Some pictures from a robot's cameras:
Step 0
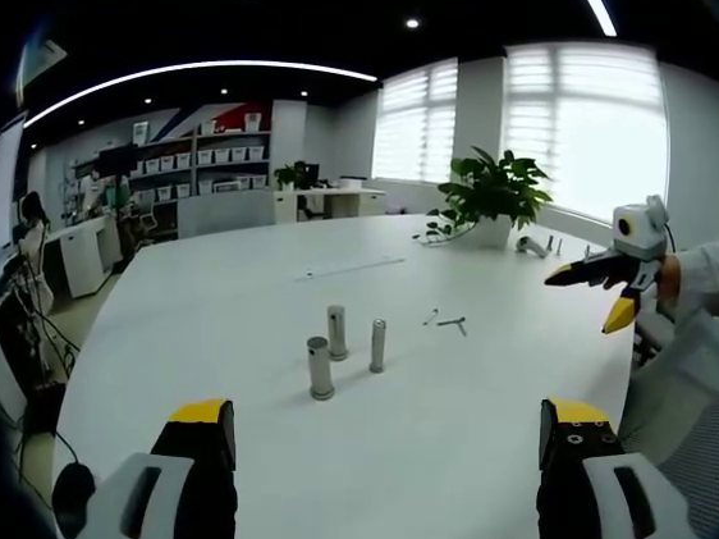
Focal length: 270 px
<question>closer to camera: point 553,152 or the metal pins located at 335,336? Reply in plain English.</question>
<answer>Going with the metal pins located at 335,336.</answer>
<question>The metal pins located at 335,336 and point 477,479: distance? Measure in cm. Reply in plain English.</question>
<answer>Approximately 21.0 centimeters.</answer>
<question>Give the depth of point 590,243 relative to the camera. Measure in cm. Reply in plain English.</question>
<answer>The depth is 129.2 centimeters.</answer>
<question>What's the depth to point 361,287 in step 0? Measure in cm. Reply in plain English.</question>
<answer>Its depth is about 51.2 centimeters.</answer>
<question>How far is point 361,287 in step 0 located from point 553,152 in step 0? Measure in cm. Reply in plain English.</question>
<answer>I'd say 242.1 centimeters.</answer>
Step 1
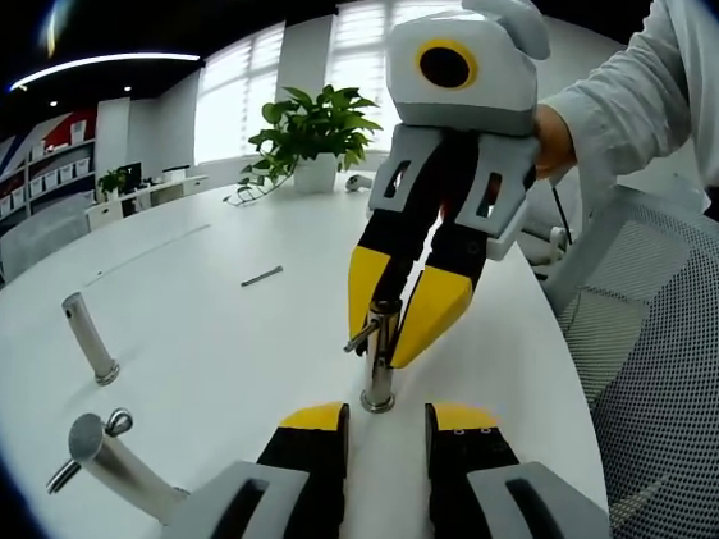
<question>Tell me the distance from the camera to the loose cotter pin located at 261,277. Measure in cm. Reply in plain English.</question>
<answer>It's 26.7 centimeters away.</answer>
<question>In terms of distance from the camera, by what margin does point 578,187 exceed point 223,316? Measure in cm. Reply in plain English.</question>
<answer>by 105.2 centimeters</answer>
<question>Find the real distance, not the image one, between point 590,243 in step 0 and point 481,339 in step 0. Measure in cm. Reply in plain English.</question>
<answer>That's roughly 166.3 centimeters.</answer>
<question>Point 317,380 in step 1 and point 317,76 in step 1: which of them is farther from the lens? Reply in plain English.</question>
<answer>Point 317,76 in step 1 is further away.</answer>
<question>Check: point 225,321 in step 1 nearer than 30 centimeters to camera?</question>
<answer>Yes.</answer>
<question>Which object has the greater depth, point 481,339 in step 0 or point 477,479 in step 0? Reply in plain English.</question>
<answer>The farther one is point 481,339 in step 0.</answer>
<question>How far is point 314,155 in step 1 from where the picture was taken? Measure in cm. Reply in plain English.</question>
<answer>The camera is 71.4 centimeters from point 314,155 in step 1.</answer>
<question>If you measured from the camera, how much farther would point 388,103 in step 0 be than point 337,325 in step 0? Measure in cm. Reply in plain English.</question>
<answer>344.6 centimeters, approximately.</answer>
